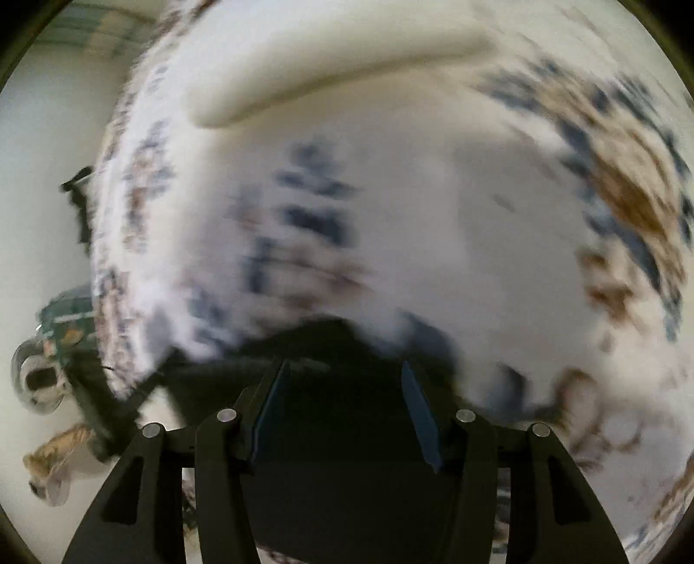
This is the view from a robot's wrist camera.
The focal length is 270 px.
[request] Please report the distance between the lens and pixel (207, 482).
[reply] Roughly 4.3cm.
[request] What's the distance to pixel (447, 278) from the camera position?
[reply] 15.5cm.
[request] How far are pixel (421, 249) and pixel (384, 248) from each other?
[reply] About 2.4cm apart.
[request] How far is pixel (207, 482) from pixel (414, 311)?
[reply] That's roughly 14.8cm.
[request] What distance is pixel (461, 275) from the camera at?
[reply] It's about 15.2cm away.
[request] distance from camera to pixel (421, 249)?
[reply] 16.0cm or so.
